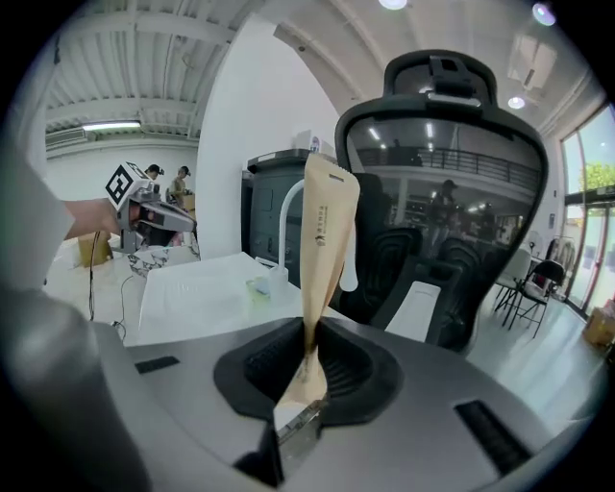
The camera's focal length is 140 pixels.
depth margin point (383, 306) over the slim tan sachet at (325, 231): 0.21 m.
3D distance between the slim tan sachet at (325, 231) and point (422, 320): 0.33 m.
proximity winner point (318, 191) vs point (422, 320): Point (318, 191).
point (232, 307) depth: 0.39 m.
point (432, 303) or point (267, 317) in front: Point (432, 303).
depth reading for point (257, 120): 0.73 m.
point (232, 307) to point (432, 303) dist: 0.53 m.
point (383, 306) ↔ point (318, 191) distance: 0.33 m.
